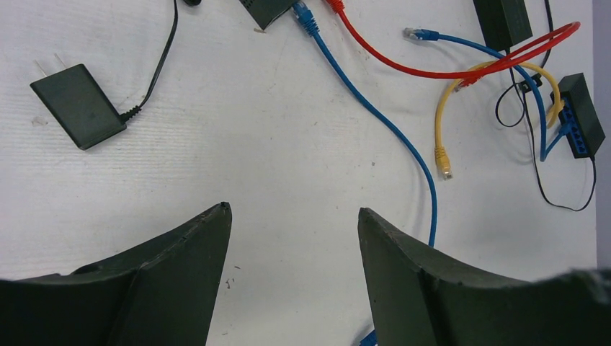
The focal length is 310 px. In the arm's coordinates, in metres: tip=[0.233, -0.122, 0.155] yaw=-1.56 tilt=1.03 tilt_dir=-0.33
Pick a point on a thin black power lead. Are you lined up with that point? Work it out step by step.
Thin black power lead: at (134, 111)
Where the gripper would land if lowered vertically: (219, 202)
Offset right in the picture ≈ -0.070 m
Offset up in the picture ≈ 0.072 m
Picture right, in the arm's axes = (cos(yaw), sin(yaw)) = (cos(-1.56), sin(-1.56)) = (0.011, -1.000)
Picture up, in the arm's axes = (-sin(yaw), cos(yaw)) = (1.000, 0.011)
Move = offset right * picture right + offset up * picture up = -0.070 * (0.011, -1.000) + 0.072 * (1.000, 0.011) = (0.071, 0.071) m
Target = tip + move = (0.233, -0.122) + (0.071, 0.071) = (0.304, -0.051) m
Distance to move = sqrt(0.071^2 + 0.071^2) = 0.100 m
Lined up (within 0.02 m)? 0.100 >= 0.02, so no
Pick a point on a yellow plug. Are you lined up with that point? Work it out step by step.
Yellow plug: at (442, 161)
Where the gripper would land if lowered vertically: (219, 202)
Offset right in the picture ≈ 0.280 m
Offset up in the picture ≈ 0.051 m
Picture right, in the arm's axes = (cos(yaw), sin(yaw)) = (cos(-1.56), sin(-1.56)) = (0.011, -1.000)
Picture up, in the arm's axes = (-sin(yaw), cos(yaw)) = (1.000, 0.011)
Move = offset right * picture right + offset up * picture up = 0.280 * (0.011, -1.000) + 0.051 * (1.000, 0.011) = (0.054, -0.279) m
Target = tip + move = (0.233, -0.122) + (0.054, -0.279) = (0.287, -0.401) m
Distance to move = sqrt(0.054^2 + (-0.279)^2) = 0.284 m
Lined up (within 0.02 m)? 0.284 >= 0.02, so no
